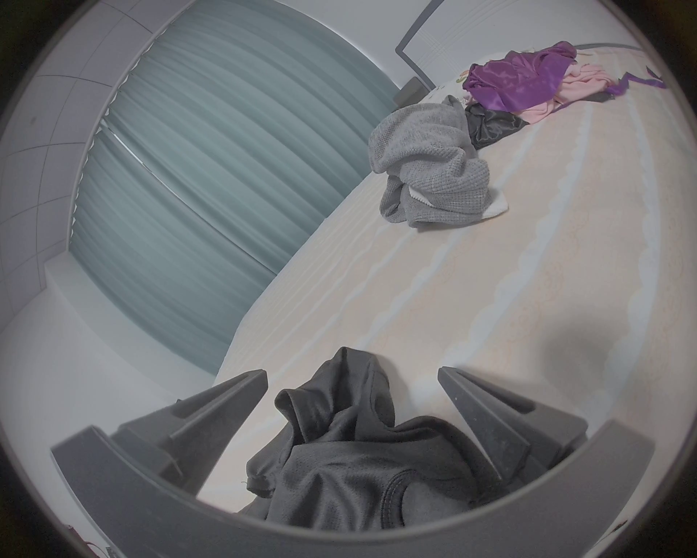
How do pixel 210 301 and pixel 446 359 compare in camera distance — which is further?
pixel 210 301

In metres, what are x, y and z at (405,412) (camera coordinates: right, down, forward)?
(0.035, 0.080, 0.097)

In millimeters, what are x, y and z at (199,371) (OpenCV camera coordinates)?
(-1744, 1073, 1699)

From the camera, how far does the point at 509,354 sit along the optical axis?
0.07 m

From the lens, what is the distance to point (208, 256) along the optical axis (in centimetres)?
127.7

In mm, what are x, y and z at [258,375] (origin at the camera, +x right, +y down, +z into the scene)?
(-44, 47, 80)

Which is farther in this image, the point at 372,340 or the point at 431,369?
the point at 372,340

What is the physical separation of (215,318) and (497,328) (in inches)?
78.17

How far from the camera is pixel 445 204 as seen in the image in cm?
15.2

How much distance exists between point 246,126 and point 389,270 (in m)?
1.46

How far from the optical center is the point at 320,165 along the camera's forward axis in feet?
3.82

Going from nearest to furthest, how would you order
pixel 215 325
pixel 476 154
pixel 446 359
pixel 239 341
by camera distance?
1. pixel 446 359
2. pixel 476 154
3. pixel 239 341
4. pixel 215 325

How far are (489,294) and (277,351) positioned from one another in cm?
32.7

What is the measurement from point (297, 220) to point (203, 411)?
1.37 meters

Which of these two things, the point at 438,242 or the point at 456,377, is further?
the point at 438,242

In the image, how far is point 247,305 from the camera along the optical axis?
59.88 inches

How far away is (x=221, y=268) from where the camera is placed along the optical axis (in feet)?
4.39

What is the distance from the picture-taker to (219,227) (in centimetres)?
119.8

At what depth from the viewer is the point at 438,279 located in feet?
0.48

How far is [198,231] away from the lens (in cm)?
118.1

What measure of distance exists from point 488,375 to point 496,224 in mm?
120

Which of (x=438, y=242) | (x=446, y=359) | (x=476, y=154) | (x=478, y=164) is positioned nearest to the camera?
(x=446, y=359)

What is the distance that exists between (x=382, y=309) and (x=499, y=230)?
0.408ft
